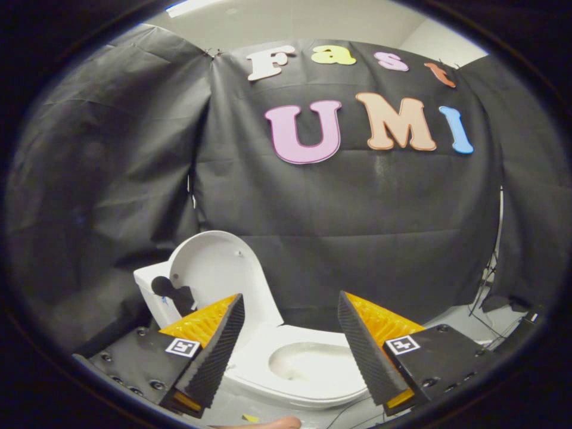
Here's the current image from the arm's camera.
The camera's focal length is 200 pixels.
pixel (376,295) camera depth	67.3 centimetres
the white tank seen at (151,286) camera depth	26.6 centimetres
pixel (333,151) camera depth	68.6 centimetres
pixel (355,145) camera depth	66.4 centimetres
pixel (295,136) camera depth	71.4 centimetres
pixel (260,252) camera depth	76.2 centimetres
